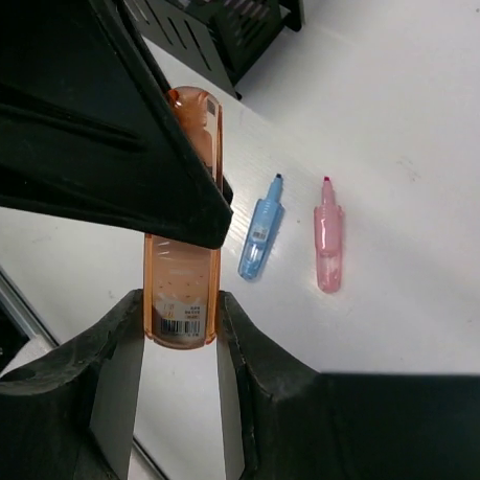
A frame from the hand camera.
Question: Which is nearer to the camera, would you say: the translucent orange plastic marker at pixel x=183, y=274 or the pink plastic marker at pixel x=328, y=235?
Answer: the translucent orange plastic marker

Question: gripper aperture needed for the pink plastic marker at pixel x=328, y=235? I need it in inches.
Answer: 1.0 inches

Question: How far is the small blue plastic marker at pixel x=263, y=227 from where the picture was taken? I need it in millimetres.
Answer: 414 millimetres

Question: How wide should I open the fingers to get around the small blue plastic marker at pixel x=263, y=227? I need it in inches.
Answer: 1.1 inches

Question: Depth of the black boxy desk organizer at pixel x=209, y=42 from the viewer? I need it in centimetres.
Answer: 37.5 centimetres

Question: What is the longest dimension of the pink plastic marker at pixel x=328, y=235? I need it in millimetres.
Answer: 115 millimetres

